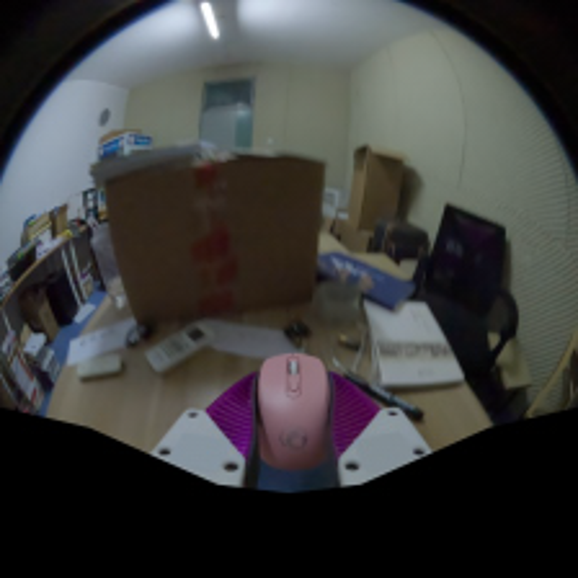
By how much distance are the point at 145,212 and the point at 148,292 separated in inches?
6.31

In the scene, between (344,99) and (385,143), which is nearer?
(385,143)

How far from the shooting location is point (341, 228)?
94.98 inches

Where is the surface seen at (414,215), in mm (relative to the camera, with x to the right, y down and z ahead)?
(1180, -691, 1824)

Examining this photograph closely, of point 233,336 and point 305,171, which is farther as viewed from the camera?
point 233,336

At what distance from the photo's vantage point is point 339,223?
2451mm

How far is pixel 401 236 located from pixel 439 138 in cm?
101.3

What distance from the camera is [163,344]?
35.4cm

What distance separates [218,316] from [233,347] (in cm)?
10.0

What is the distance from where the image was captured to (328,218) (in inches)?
115.91

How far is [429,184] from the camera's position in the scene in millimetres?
1540

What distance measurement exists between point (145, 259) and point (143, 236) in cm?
4.5

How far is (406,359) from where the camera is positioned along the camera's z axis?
0.344 metres

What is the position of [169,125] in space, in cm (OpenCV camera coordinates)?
(-195.5, -265.0, 249.9)

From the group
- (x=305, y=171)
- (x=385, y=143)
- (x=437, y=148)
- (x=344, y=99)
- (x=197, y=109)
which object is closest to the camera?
(x=305, y=171)

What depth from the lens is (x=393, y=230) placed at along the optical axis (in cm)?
157.7

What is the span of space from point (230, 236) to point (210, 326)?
0.186m

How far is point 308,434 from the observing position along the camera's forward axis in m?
0.121

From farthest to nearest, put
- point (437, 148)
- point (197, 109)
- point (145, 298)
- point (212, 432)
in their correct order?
point (197, 109) → point (437, 148) → point (145, 298) → point (212, 432)

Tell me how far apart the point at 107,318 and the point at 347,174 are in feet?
12.590

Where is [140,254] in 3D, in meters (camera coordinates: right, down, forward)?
(-0.272, -0.063, 0.345)

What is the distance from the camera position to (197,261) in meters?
0.388

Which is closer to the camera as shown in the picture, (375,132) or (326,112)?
(375,132)
